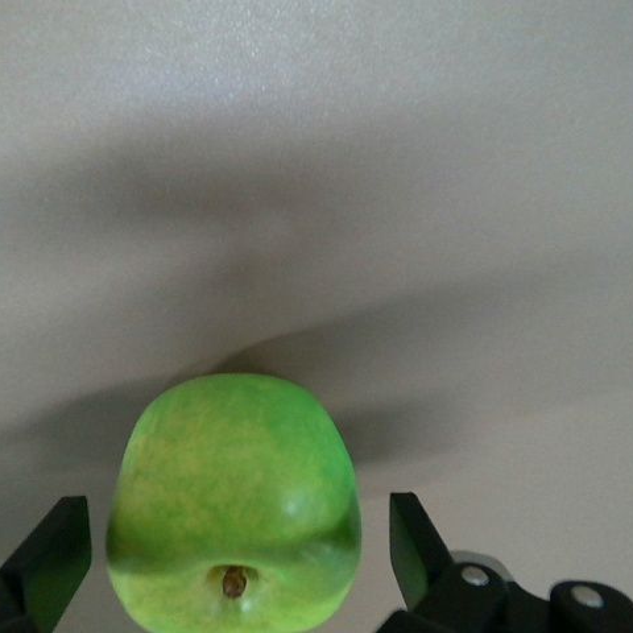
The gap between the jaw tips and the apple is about 3.1 cm.
